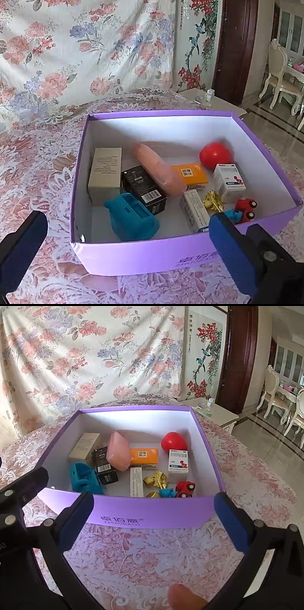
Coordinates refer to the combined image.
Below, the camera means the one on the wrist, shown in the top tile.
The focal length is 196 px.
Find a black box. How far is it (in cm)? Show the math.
Pixel: (143, 188)
Endpoints: (126, 169), (161, 211)
Span in pixels = sqrt((161 - 126)^2 + (211 - 169)^2) = 55 px
True span: about 9.3 cm
Depth = focal length * true span / span in pixels = 196 * 9.3 / 55 = 33.1 cm
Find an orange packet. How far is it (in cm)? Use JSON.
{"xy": [191, 174], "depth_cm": 33.9}
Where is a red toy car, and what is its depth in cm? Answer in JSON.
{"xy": [244, 209], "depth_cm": 27.1}
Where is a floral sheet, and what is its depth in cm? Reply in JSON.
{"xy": [36, 33], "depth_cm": 54.9}
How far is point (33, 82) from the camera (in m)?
0.658
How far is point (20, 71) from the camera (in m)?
0.596
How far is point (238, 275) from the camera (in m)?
0.063
